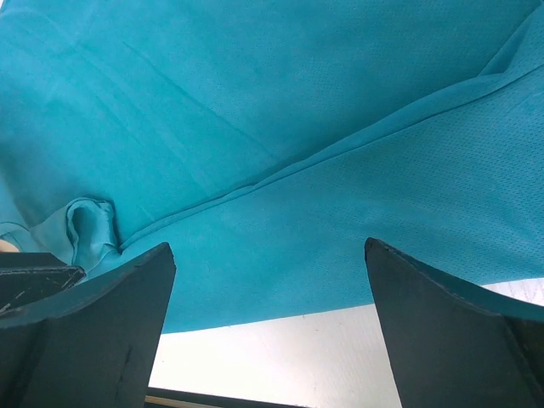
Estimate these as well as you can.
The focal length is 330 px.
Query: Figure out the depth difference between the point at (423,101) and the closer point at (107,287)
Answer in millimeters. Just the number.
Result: 61
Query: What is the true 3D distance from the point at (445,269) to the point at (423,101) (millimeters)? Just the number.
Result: 89
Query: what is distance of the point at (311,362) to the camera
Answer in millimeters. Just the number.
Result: 250
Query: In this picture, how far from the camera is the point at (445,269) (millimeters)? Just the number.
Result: 176
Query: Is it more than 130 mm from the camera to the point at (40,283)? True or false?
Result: True.
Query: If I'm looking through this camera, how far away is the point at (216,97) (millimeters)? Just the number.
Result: 214
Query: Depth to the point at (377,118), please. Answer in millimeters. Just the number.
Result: 169
